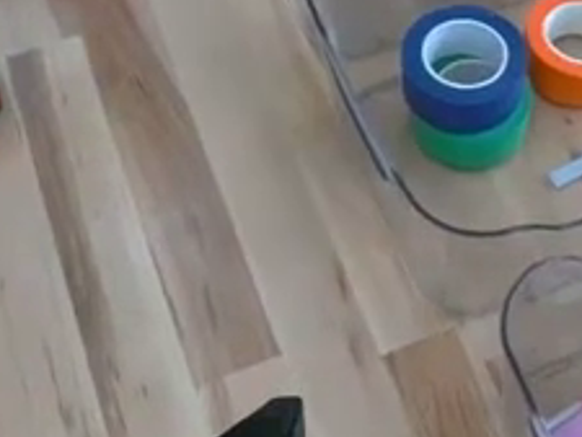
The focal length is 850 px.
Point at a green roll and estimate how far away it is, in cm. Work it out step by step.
Position in the image: (464, 151)
Endpoints: (419, 149), (527, 123)
Apparent size = √((527 - 419)² + (149 - 123)²) = 111 px
Physical size ≈ 5.7 cm
Depth = focal length · physical size / apparent size = 850 · 5.7 / 111 = 43.6 cm
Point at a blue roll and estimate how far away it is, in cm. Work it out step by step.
Position in the image: (464, 55)
Endpoints: (464, 6), (464, 133)
Apparent size = 133 - 6 = 127 px
Physical size ≈ 6.5 cm
Depth = focal length · physical size / apparent size = 850 · 6.5 / 127 = 43.5 cm
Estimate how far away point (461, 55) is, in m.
0.421
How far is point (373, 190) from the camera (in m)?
0.443
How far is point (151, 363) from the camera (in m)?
0.405
